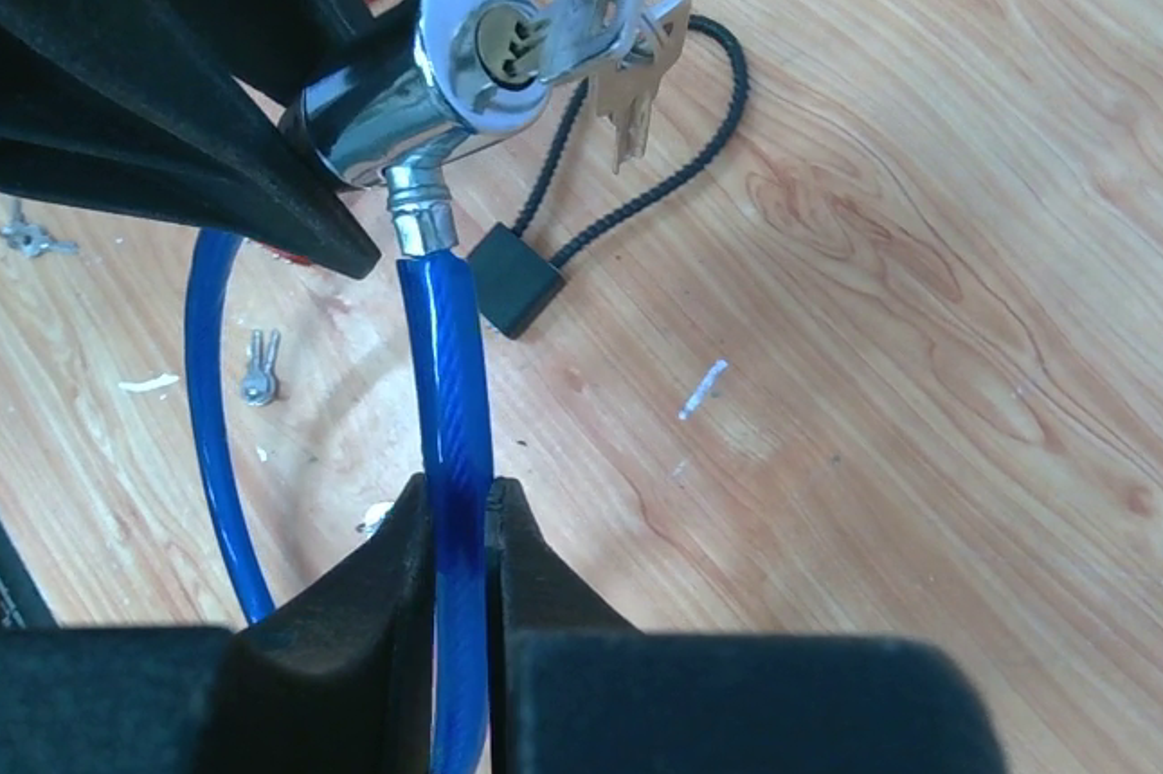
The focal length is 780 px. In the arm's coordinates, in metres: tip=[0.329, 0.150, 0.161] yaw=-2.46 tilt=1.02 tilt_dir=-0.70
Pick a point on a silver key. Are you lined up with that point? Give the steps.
Silver key: at (258, 386)
Spot straight below the gripper: (602, 496)
Gap right in the image ≈ -0.150 m
Gap up in the image ≈ 0.047 m
Image right, in the arm's axes = (cos(yaw), sin(yaw)) = (cos(-2.46), sin(-2.46)) = (-0.777, -0.630)
Image up, in the arm's axes = (-sin(yaw), cos(yaw)) = (0.630, -0.777)
Move = gap right × image right + gap up × image up = -0.150 × (-0.777, -0.630) + 0.047 × (0.630, -0.777) = (0.146, 0.058) m
Target = tip + move = (0.329, 0.150) + (0.146, 0.058) = (0.475, 0.208) m
Length of the move = √(0.146² + 0.058²) = 0.157 m
Lined up (within 0.02 m)? 0.157 ≥ 0.02, so no
